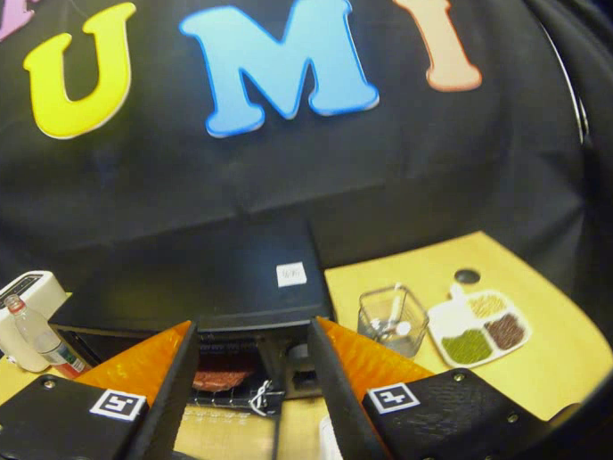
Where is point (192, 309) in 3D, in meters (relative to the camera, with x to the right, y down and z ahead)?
(-0.105, 0.089, 0.247)

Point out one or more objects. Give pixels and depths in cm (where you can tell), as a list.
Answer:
- white dish (332, 457)
- white toaster (46, 292): 33.6 cm
- food (220, 377): 27.3 cm
- clear holder (393, 316)
- oven (207, 290): 27.6 cm
- compartment tray (478, 332)

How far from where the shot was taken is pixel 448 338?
34.4 centimetres

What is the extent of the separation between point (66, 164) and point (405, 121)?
66.8cm

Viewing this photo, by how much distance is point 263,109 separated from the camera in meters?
0.433

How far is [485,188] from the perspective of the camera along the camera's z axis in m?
0.551

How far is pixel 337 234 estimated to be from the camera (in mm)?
540

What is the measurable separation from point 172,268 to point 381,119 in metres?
0.434

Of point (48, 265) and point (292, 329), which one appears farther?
point (48, 265)

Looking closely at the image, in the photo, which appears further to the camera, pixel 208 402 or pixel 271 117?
pixel 271 117

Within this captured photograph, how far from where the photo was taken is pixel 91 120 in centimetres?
37.5

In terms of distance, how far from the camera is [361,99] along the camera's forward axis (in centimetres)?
44.3

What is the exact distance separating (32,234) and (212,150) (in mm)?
498

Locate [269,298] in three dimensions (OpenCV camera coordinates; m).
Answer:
(-0.032, 0.073, 0.258)

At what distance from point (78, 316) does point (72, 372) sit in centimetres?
16.9

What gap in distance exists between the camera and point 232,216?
0.499 m

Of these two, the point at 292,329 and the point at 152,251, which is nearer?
the point at 292,329

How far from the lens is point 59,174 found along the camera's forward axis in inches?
15.77
